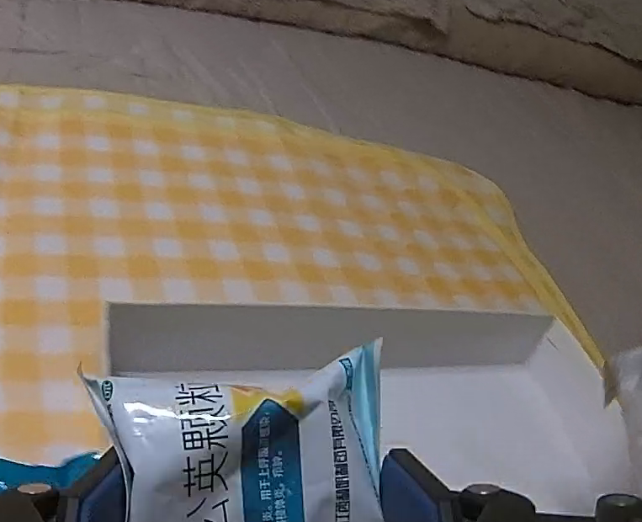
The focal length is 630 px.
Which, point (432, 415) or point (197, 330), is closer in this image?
point (197, 330)

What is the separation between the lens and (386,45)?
0.925 meters

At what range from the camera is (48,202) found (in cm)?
39.3

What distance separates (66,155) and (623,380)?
1.293 ft

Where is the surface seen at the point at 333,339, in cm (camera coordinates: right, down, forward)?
(0.7, 4.4, 35.4)

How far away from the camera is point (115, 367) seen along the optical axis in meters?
0.303

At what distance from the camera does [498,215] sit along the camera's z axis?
2.028 ft

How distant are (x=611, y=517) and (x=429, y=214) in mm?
493

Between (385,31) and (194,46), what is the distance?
14.01 inches

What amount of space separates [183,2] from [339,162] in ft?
1.210

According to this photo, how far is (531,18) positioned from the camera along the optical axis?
1030 millimetres

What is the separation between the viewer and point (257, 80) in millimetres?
653

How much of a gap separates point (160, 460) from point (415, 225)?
44.4 centimetres

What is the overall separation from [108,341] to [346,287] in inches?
7.77

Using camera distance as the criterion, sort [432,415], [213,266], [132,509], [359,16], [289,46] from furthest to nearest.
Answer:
[359,16]
[289,46]
[213,266]
[432,415]
[132,509]

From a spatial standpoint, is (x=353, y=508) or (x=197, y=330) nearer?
(x=353, y=508)

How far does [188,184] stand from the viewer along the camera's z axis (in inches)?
18.23

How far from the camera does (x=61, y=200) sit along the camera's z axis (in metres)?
0.399

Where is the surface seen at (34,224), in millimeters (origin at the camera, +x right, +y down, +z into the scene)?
(-182, -26, 374)

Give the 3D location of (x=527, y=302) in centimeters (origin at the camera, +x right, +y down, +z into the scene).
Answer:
(18.0, 3.4, 52.5)

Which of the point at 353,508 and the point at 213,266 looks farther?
the point at 213,266

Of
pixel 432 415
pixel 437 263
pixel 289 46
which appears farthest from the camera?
pixel 289 46

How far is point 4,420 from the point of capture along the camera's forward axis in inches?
10.42
